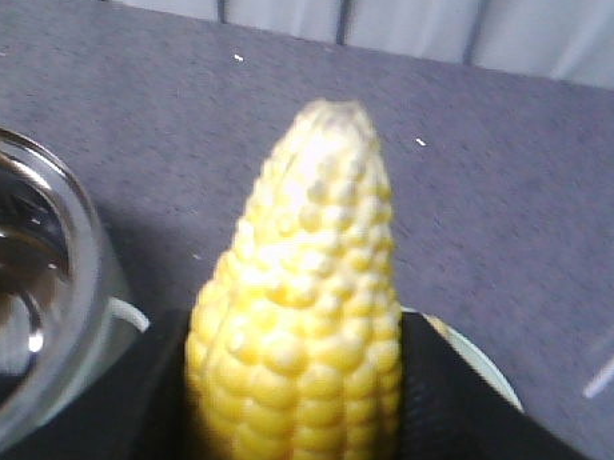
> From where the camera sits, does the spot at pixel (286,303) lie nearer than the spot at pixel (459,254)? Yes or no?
Yes.
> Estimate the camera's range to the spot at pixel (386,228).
10.6 centimeters.
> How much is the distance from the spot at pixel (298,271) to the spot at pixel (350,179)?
1.6 centimeters.
